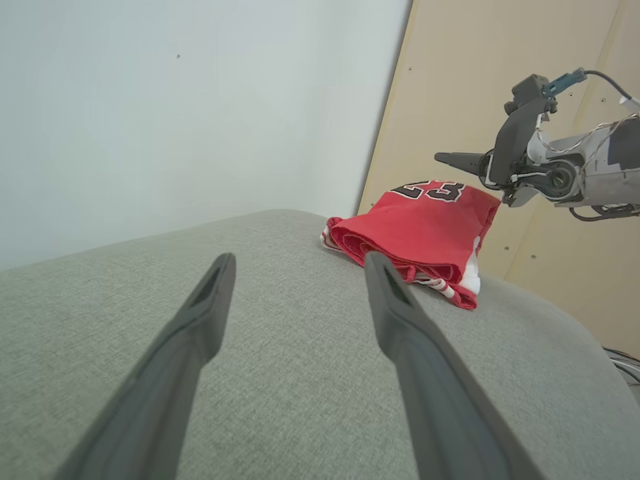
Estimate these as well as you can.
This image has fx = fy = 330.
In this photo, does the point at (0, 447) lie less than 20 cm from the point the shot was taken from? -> yep
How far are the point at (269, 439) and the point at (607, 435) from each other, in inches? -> approximately 8.1 in
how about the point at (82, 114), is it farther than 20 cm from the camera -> yep
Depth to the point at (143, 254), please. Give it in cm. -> approximately 26.1 cm
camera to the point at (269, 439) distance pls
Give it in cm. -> approximately 13.0 cm
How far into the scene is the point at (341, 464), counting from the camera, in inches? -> approximately 5.1 in
